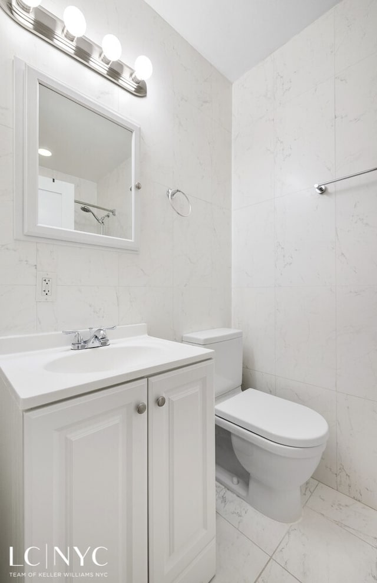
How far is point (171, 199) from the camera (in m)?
1.435
